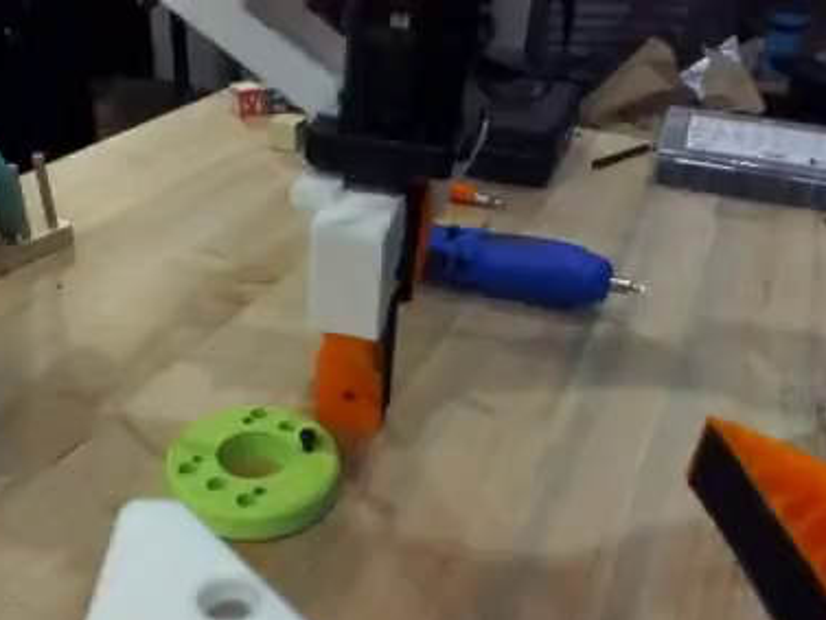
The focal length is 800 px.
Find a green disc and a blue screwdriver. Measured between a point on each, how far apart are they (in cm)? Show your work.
Green disc: pixel (253, 458), depth ~ 42.7 cm
Blue screwdriver: pixel (544, 272), depth ~ 56.4 cm
Gap in the image plane ~ 22.8 cm
Depth gap = 56.4 - 42.7 = 13.7 cm
Total distance = sqrt(gap in the image plane**2 + depth gap**2) = sqrt(22.8**2 + 13.7**2) = 26.6 cm
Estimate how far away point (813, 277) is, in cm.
63.6
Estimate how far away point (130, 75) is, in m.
2.690
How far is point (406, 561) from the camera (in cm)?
38.1
